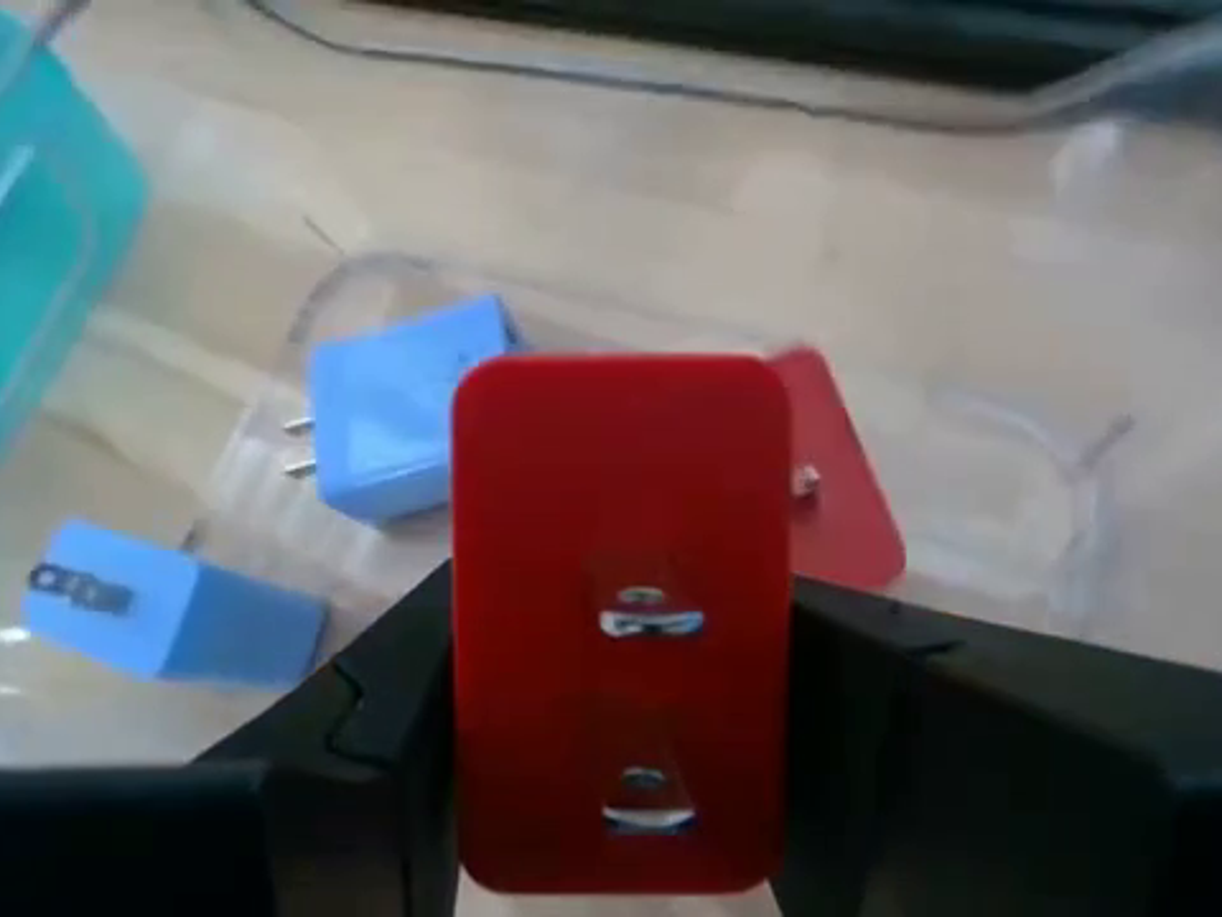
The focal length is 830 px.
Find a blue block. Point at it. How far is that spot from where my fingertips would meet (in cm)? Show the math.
Where the fingertips would meet: pixel (596, 593), depth ≈ 10.9 cm
Blue block: pixel (210, 625), depth ≈ 18.4 cm
Forward = object depth - fingertip depth = 18.4 - 10.9 = 7.5 cm
Right of the fingertips ≈ -7.9 cm
Down from the fingertips ≈ 2.0 cm
Distance = √(forward² + right² + down²) = √(7.5² + (-7.9)² + 2.0²) = 11.1 cm
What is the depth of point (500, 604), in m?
0.070
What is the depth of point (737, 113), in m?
0.244
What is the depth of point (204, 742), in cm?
23.4
